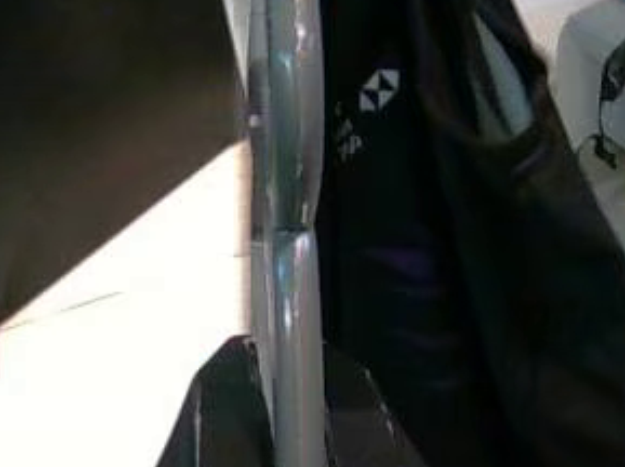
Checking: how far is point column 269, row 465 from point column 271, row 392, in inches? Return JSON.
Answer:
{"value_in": 0.3}
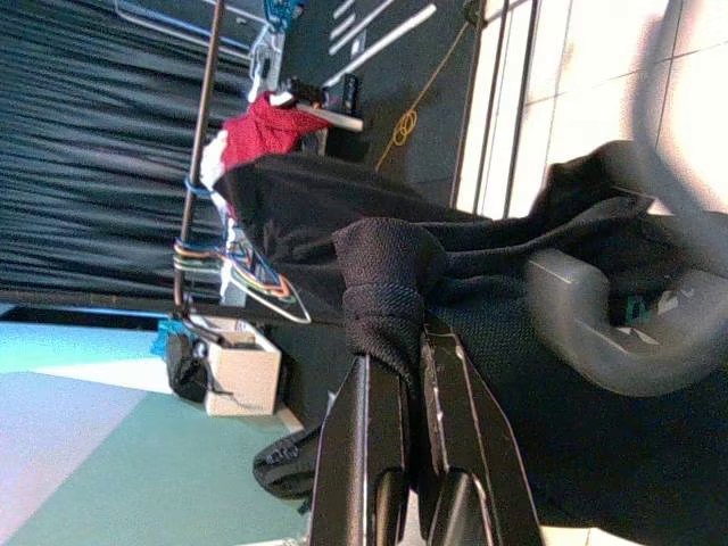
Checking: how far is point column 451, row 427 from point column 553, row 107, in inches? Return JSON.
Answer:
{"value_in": 45.5}
